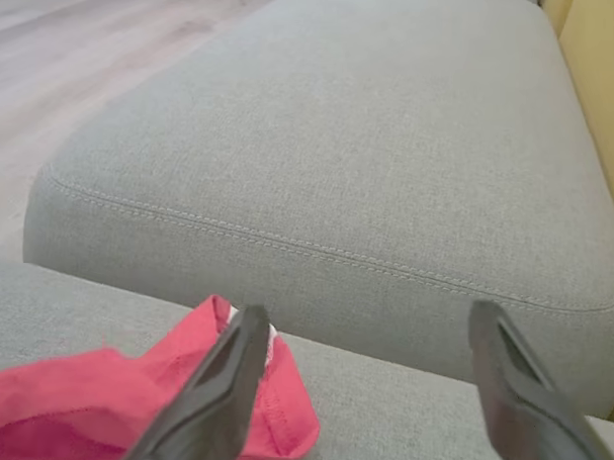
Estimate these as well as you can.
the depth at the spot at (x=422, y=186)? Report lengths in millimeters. 430
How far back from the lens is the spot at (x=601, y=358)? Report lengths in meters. 0.371
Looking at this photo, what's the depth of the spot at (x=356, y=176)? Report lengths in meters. 0.436
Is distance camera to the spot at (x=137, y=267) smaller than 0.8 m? yes
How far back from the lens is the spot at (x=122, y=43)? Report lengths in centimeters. 167.2
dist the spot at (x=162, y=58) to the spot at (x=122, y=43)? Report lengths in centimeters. 16.8
